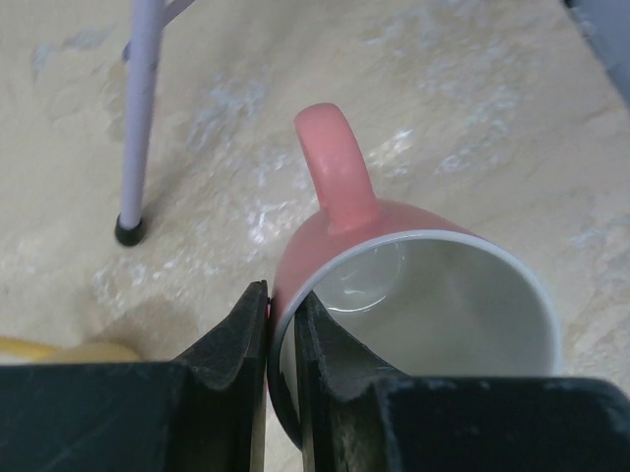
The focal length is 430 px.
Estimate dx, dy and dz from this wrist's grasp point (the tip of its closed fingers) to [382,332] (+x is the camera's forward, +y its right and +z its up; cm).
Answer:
(4.9, 4.2, -1.6)

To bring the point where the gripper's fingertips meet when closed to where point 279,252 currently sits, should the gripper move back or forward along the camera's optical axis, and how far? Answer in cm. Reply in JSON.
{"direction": "forward", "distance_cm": 15.7}

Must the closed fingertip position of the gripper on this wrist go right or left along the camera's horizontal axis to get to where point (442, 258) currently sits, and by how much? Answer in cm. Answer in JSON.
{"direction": "right", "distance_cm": 6.4}

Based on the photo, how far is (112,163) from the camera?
30.7cm

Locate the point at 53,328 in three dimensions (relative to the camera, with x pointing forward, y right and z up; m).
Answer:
(0.316, -0.203, -0.072)

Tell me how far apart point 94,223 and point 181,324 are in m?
0.10

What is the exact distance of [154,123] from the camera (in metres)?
0.30

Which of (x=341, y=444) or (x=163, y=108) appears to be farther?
(x=163, y=108)

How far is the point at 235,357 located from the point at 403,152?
0.24 metres

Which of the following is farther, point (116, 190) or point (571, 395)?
point (116, 190)

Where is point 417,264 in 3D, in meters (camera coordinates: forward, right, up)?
(0.197, 0.046, -0.013)

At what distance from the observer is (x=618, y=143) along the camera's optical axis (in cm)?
29.4

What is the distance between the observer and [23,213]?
312mm

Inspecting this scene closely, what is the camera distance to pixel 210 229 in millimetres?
307

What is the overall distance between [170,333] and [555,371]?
0.26 meters

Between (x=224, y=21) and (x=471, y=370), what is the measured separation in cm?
27.3

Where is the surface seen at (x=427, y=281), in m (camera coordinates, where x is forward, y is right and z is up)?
(0.190, 0.049, -0.020)

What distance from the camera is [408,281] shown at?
0.20m

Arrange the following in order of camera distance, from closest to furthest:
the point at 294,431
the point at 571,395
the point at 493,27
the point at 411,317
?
1. the point at 571,395
2. the point at 294,431
3. the point at 411,317
4. the point at 493,27

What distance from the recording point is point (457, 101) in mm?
296

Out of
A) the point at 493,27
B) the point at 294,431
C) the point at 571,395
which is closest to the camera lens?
the point at 571,395

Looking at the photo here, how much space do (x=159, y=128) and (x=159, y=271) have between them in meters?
0.10

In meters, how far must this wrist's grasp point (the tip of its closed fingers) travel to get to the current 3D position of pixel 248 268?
0.16

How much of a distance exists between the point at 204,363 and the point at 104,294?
0.896 feet

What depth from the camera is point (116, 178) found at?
1.009 feet

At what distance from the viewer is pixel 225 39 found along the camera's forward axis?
29.9cm

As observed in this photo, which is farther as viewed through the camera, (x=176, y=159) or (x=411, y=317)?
(x=176, y=159)
